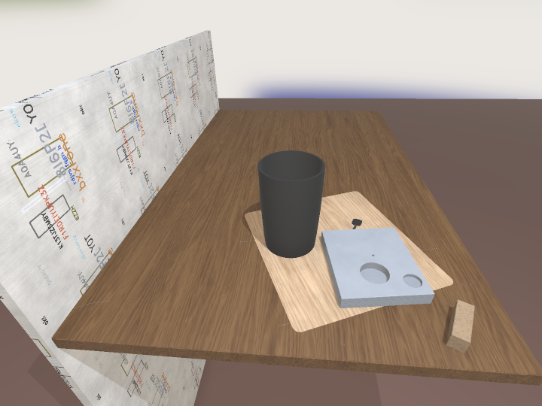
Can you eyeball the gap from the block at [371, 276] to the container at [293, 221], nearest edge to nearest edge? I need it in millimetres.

12

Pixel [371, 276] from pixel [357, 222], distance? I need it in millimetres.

174

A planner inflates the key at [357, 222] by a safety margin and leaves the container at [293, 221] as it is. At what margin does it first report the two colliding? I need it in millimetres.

92

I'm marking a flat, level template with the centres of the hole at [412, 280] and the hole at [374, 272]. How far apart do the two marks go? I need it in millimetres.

65

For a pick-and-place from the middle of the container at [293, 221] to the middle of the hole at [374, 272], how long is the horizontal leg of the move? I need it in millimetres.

192

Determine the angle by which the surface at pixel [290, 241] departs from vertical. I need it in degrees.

4

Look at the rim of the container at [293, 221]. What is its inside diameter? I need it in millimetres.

117

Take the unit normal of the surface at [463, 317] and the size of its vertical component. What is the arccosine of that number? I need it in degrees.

0

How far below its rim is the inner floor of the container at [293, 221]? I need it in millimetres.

184

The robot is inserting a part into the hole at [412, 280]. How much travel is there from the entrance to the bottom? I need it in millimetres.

7

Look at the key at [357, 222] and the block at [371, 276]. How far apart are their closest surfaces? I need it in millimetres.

24

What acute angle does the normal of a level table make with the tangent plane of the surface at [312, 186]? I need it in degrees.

0

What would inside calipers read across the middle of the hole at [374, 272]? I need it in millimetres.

53

